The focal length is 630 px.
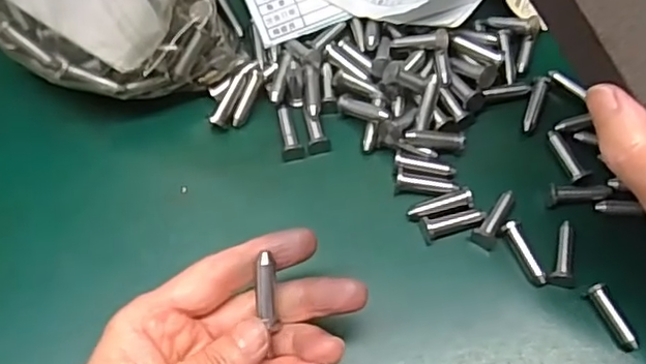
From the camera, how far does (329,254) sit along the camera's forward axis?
0.30 metres

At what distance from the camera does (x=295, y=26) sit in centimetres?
34.1

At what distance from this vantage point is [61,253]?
0.31 metres

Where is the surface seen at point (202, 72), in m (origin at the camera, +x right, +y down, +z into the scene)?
(-0.061, -0.056, 0.323)

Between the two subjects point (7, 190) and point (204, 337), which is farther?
point (7, 190)

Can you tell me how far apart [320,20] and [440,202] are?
0.398ft

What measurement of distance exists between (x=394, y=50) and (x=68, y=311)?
208mm

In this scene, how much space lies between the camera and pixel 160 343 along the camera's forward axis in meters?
0.23

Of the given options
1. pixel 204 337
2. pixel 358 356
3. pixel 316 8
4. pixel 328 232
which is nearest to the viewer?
pixel 204 337

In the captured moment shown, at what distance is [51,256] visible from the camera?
0.31m

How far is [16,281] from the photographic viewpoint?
0.30 metres

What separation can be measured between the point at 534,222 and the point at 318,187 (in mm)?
105

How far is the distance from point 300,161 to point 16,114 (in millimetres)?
157

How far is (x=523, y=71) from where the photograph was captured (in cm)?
33.0

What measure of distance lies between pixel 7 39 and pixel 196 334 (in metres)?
0.17

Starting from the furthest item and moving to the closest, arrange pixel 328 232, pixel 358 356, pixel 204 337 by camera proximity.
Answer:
pixel 328 232
pixel 358 356
pixel 204 337

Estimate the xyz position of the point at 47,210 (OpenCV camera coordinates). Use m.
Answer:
(-0.138, 0.014, 0.318)

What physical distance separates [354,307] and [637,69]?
129 millimetres

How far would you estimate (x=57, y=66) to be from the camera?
304 mm

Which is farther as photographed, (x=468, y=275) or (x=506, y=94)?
(x=506, y=94)

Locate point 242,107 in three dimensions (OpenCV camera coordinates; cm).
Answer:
(-4.1, -3.8, 32.5)

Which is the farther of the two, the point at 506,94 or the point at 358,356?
the point at 506,94

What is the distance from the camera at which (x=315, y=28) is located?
0.34m
